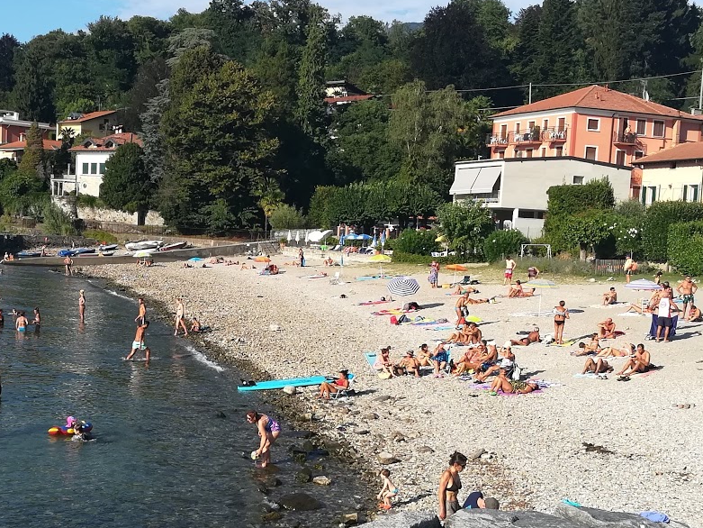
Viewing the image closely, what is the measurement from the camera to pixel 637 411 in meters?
23.5

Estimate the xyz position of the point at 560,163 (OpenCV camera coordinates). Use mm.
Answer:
(12283, -5916, 62264)

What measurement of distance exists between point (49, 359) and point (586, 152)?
51730 mm

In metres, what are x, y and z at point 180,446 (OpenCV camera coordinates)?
(-3.78, 4.03, 21.93)

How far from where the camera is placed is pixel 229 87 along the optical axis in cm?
7766

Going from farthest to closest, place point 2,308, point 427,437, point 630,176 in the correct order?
point 630,176, point 2,308, point 427,437

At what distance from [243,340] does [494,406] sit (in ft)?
46.1

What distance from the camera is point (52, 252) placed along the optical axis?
7609 cm

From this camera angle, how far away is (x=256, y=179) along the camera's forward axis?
7817 centimetres

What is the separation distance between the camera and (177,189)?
3090 inches

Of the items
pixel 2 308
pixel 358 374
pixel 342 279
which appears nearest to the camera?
pixel 358 374

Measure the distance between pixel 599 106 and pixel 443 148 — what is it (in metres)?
11.2

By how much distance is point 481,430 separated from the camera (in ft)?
73.8

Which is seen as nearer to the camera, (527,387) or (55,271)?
(527,387)

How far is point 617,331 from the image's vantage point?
32.6 metres

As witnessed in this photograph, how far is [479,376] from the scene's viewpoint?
2733cm

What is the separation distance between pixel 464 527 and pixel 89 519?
675cm

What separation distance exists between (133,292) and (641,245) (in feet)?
85.1

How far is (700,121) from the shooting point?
3014 inches

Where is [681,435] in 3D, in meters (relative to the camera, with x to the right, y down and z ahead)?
(6.64, 3.50, 21.19)

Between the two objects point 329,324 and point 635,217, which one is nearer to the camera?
point 329,324

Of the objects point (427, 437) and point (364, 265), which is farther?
point (364, 265)

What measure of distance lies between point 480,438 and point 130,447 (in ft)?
24.9
